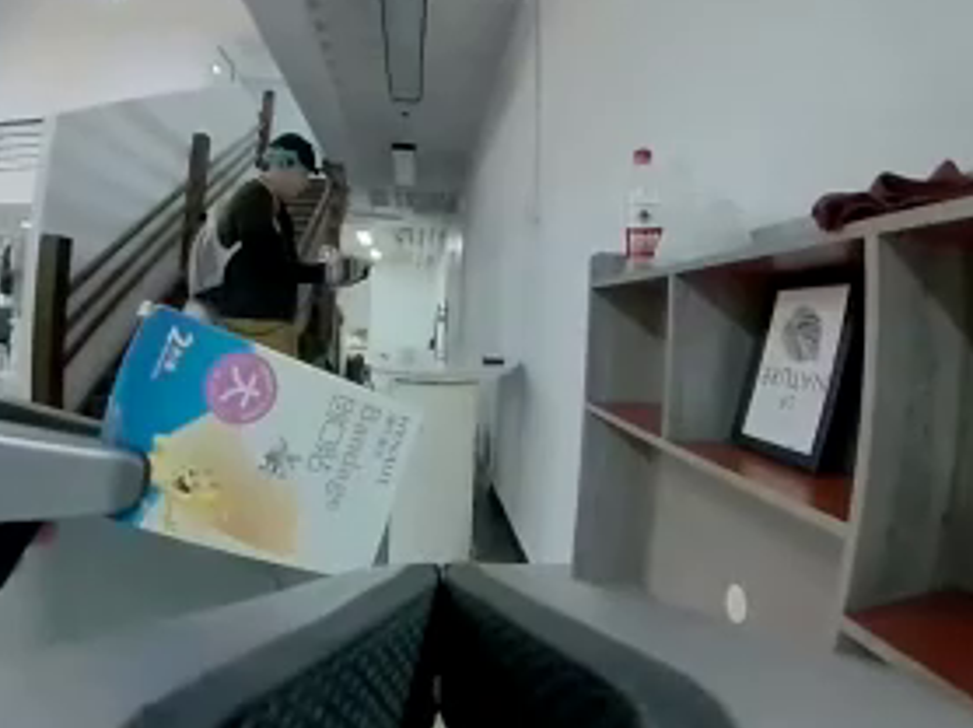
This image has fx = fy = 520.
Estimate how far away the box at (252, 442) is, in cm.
21.5
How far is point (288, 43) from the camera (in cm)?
300.9
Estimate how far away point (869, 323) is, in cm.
30.6
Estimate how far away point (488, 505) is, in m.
2.58
